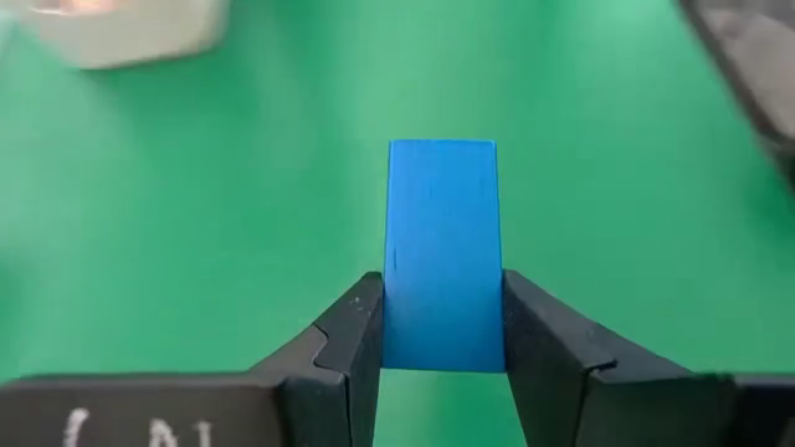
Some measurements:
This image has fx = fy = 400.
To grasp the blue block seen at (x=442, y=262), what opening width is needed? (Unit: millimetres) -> Approx. 28 millimetres
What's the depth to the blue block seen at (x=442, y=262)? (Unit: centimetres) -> Approx. 9.9 centimetres
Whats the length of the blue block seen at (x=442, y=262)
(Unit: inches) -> Approx. 2.3 inches
